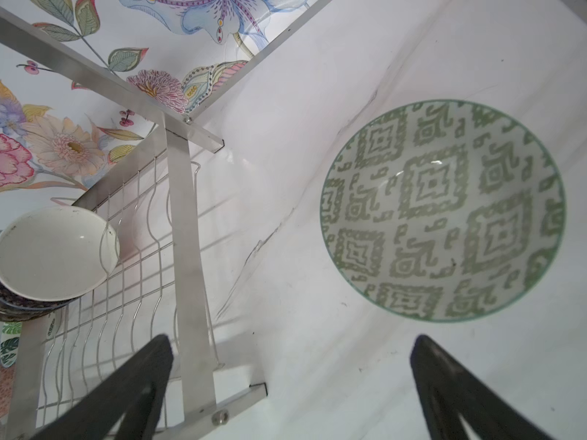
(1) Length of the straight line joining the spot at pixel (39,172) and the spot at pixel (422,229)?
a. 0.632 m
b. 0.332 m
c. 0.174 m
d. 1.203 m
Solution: a. 0.632 m
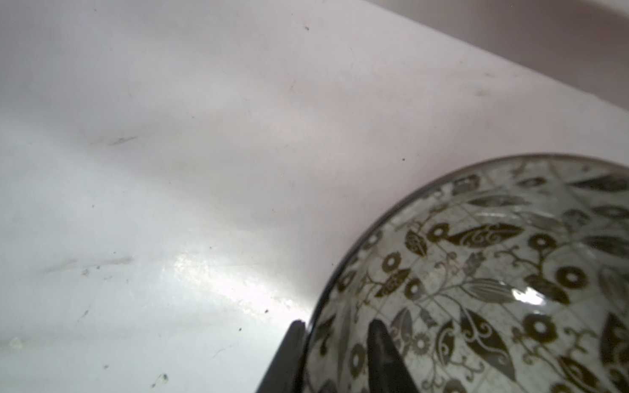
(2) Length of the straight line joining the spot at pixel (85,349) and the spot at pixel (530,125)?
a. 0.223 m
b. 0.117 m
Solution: a. 0.223 m
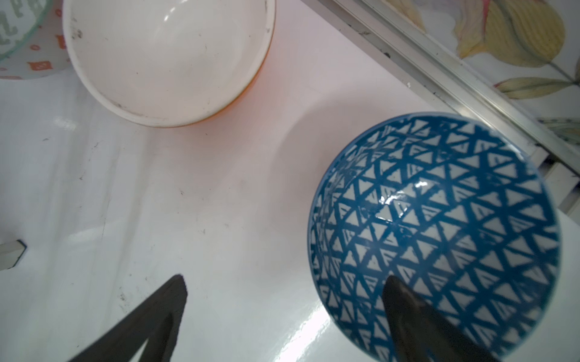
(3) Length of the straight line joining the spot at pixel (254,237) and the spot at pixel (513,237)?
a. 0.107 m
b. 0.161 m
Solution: b. 0.161 m
